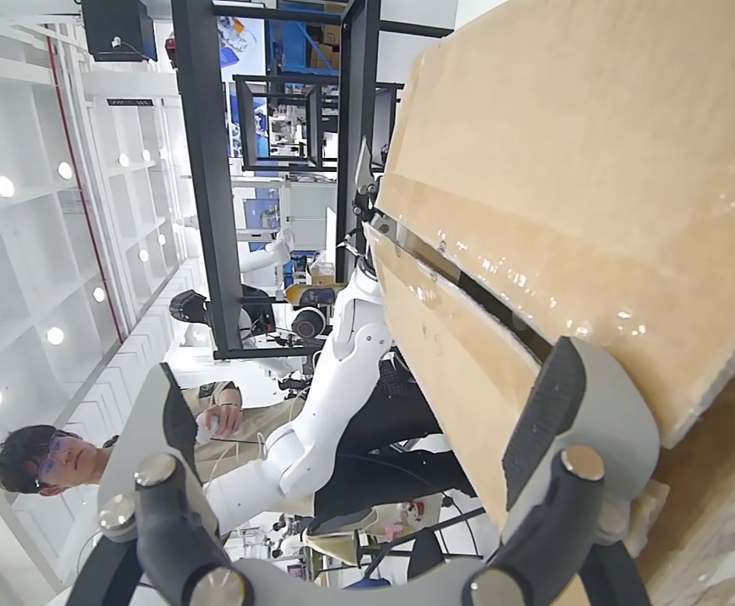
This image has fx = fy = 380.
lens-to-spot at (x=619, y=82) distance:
10 centimetres
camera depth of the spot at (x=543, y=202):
12 centimetres
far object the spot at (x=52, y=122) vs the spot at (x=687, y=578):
the spot at (x=52, y=122)
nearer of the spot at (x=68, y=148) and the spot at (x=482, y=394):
the spot at (x=482, y=394)
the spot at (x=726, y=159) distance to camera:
7 centimetres
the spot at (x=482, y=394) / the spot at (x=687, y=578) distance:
10 centimetres
